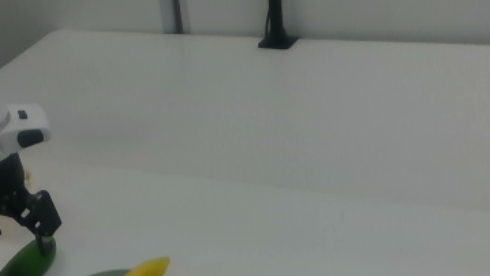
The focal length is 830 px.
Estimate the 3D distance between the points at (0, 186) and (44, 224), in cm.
7.7
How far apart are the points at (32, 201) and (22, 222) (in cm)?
4.3
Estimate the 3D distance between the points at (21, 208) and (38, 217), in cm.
3.0
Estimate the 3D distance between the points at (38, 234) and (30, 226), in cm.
1.5
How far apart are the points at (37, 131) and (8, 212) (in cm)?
12.8
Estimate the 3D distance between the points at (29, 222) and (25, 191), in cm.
4.2
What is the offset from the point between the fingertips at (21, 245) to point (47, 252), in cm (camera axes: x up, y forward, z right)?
-0.8, -3.2, 4.1
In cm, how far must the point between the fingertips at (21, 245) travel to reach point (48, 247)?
5.9
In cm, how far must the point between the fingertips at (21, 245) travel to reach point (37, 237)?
6.4
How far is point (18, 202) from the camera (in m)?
1.082
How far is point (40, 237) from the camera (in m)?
1.108
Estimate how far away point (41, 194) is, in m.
1.074
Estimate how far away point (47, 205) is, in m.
1.082
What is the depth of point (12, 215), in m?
1.096
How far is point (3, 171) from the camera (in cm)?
104.5
